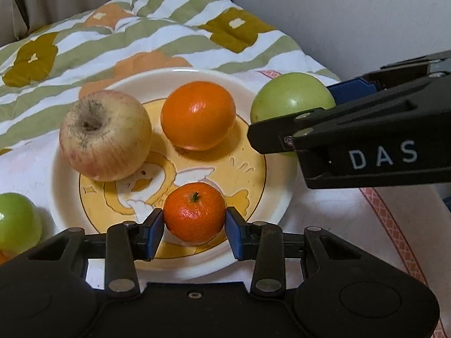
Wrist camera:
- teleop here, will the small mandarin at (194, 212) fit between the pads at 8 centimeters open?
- yep
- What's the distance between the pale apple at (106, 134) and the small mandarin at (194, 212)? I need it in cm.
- 7.9 centimeters
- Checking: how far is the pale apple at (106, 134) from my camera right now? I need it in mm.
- 159 millimeters
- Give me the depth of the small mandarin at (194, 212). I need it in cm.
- 13.4 centimeters
